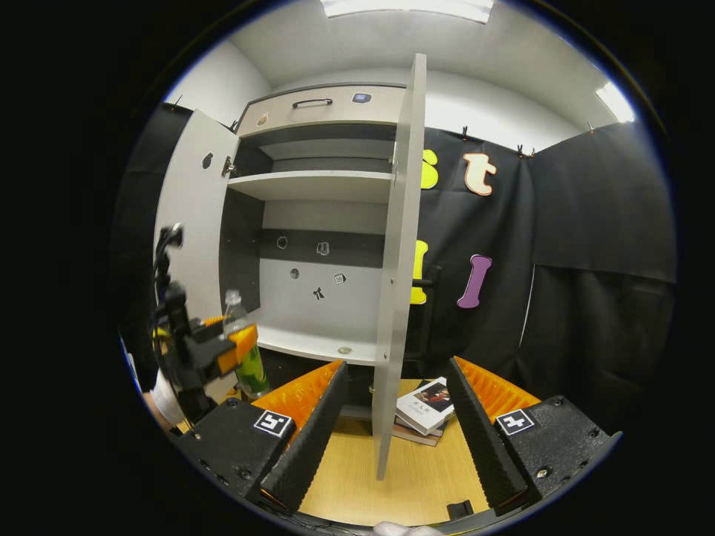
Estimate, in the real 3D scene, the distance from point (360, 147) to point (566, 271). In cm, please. roughly 101.9 centimeters
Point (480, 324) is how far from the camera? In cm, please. The camera is 97.9 centimeters from point (480, 324).
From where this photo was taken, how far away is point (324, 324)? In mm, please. Its depth is about 692 millimeters.
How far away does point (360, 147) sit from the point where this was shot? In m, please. I'd say 0.573 meters.
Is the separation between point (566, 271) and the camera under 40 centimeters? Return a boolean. False
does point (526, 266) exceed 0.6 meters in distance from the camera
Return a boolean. True
